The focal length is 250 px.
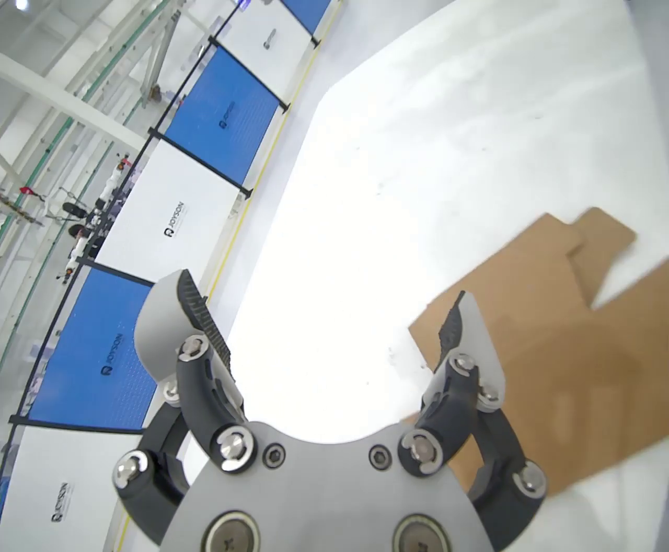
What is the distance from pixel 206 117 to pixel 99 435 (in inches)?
129.65

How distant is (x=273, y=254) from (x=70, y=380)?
2617mm

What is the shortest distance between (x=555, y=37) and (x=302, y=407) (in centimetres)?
53.6

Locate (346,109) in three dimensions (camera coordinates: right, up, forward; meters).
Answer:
(0.047, 0.384, 0.543)

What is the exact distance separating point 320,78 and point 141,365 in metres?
3.622

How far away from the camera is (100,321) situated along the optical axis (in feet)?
6.716

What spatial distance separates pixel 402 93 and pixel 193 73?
3.316 metres

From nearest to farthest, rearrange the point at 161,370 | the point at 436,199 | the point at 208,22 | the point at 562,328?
1. the point at 161,370
2. the point at 562,328
3. the point at 436,199
4. the point at 208,22

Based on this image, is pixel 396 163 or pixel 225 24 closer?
pixel 396 163

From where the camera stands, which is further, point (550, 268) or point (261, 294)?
point (261, 294)

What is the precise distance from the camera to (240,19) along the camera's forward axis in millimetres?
2843

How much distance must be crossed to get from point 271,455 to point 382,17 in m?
3.546

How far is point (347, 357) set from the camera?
0.297 m

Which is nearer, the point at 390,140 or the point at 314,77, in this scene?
the point at 390,140

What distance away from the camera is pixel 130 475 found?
2.48 inches

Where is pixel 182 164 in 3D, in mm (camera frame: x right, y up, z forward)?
(-1443, 1191, 2458)

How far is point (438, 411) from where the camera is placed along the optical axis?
72 mm

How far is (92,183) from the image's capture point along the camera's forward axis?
16.092 ft

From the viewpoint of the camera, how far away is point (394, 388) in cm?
24.4

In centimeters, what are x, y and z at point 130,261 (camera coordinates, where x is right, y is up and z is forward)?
(-174.5, 19.2, 217.3)

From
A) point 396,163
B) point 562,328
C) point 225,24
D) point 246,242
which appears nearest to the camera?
point 562,328

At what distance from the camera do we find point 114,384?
6.947ft

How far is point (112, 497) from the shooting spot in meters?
2.096
